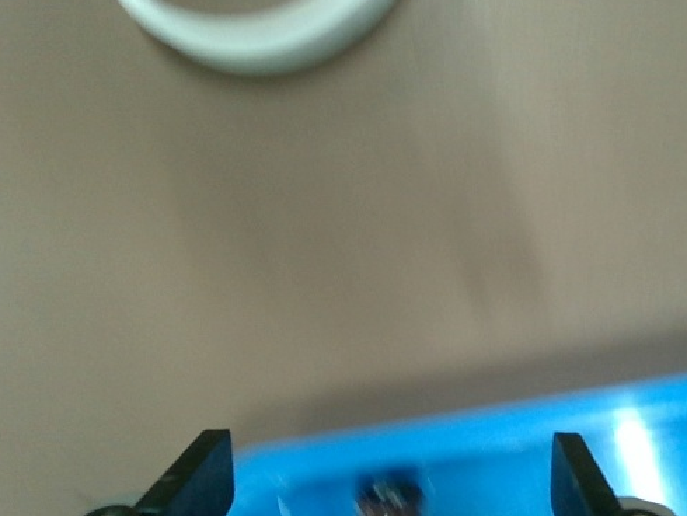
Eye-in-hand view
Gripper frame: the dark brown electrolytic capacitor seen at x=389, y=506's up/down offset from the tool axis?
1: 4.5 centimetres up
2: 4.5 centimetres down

2

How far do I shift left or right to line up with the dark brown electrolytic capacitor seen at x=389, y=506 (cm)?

0.5 centimetres left.

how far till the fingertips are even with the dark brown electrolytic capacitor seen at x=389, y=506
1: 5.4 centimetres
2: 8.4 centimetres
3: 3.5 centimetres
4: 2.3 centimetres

1

